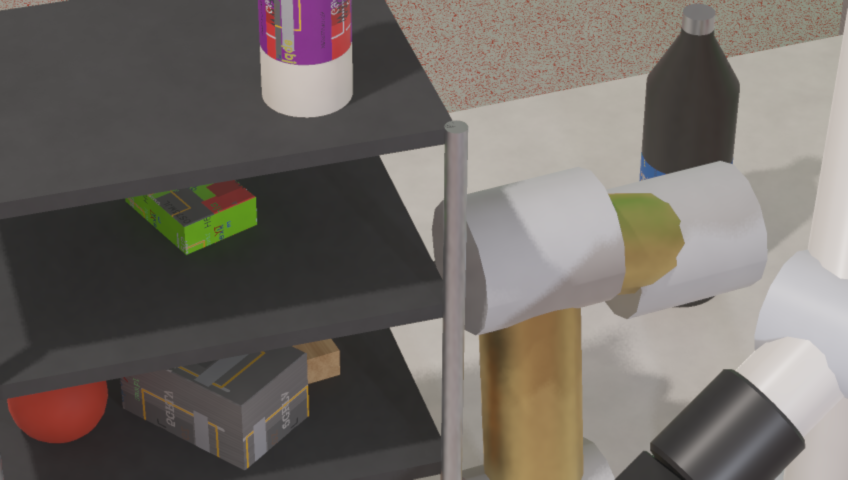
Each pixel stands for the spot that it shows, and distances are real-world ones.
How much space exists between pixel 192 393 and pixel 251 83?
246mm

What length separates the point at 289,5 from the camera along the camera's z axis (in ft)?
4.99

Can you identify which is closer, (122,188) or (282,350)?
(122,188)

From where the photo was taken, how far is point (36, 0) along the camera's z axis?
167.08 inches

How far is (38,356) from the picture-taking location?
1.60 meters

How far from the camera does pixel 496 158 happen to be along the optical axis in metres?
2.57

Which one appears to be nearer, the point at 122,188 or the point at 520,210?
the point at 122,188

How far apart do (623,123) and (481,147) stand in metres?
0.16

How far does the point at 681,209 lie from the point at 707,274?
54 millimetres

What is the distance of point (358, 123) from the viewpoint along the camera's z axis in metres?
1.56

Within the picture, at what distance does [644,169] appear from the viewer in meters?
2.30

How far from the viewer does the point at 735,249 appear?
1.83 m

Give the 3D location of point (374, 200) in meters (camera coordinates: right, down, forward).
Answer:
(-0.036, -0.029, 1.742)

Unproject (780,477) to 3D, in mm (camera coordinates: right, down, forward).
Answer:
(289, 192, 1948)

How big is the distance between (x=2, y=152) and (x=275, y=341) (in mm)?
226

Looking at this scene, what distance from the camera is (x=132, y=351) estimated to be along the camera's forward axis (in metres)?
1.60

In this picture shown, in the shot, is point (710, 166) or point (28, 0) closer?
point (710, 166)
